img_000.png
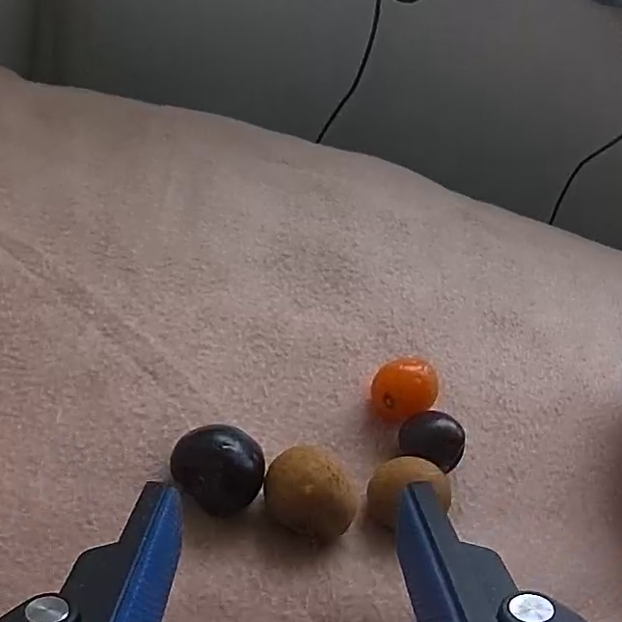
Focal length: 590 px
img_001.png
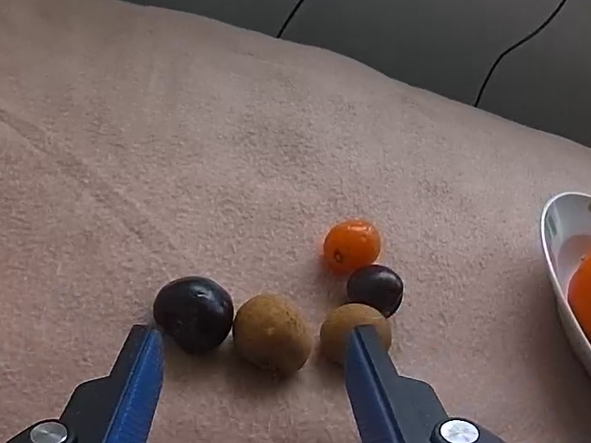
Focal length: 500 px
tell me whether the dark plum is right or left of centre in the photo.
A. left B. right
A
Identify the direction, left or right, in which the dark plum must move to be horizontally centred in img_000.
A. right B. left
A
